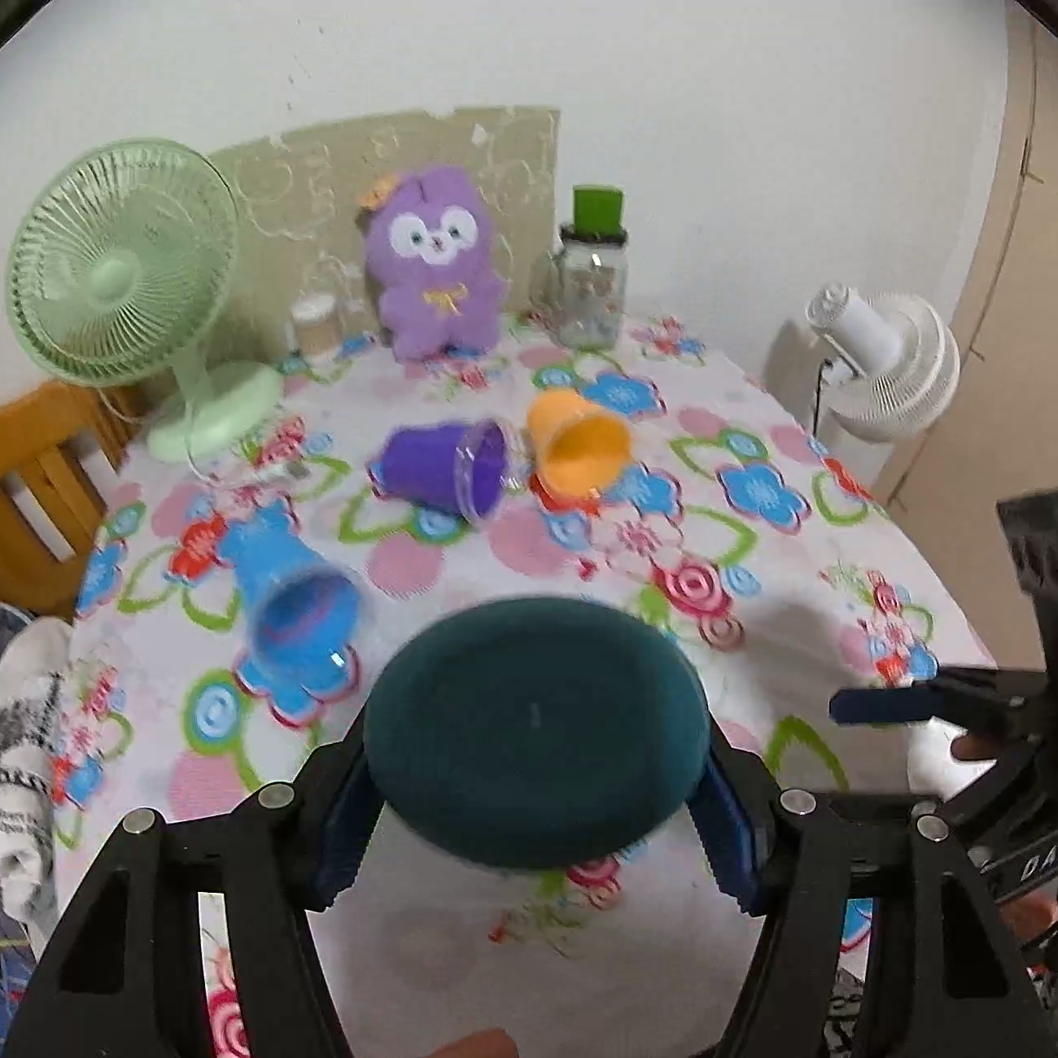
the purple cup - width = 6.0 cm
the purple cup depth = 30.3 cm
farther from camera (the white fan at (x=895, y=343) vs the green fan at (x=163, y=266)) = The white fan
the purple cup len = 9.1 cm
